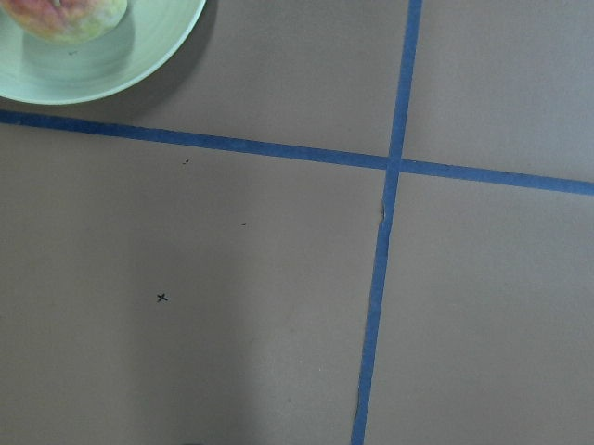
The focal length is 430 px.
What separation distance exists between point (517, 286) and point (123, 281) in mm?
310

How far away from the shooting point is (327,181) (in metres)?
0.333

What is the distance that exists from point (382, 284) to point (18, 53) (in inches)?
12.77

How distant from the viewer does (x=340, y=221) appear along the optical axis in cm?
33.5

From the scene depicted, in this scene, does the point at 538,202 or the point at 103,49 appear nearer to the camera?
the point at 103,49

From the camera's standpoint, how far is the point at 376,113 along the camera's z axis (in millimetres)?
331

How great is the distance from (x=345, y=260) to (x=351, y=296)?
2.8 cm

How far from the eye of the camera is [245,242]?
0.334 m

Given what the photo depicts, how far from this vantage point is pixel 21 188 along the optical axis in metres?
0.328

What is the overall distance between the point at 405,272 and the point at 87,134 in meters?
0.267

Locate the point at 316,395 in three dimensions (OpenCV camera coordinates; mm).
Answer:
(14, 139, 341)

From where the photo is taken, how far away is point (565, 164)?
1.105ft

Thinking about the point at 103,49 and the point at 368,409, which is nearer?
the point at 103,49

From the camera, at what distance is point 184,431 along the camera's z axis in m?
0.340

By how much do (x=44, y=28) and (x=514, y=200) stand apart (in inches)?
13.91

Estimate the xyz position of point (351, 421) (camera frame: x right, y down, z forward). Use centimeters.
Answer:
(4.2, 16.0, 34.2)

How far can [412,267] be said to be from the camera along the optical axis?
1.109 feet

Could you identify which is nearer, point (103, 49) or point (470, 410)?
point (103, 49)

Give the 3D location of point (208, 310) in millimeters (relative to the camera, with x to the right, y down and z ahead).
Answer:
(-70, 70, 336)

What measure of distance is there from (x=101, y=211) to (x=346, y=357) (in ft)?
0.728

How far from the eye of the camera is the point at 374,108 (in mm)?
331
